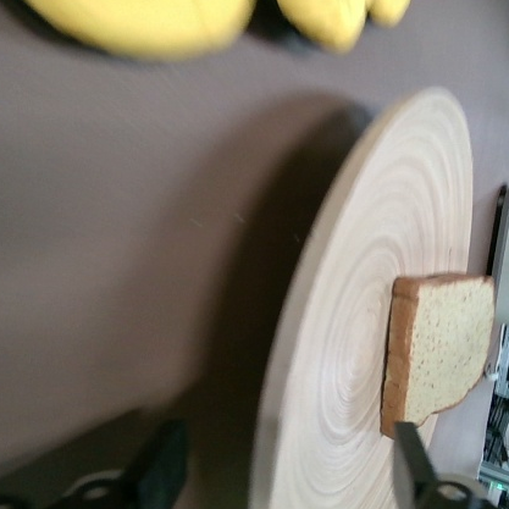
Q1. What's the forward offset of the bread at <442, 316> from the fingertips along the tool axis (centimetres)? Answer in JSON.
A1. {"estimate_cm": 16.0}

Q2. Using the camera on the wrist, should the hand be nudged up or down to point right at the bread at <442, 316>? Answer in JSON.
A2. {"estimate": "up"}

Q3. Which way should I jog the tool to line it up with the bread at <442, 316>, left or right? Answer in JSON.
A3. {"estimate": "right"}

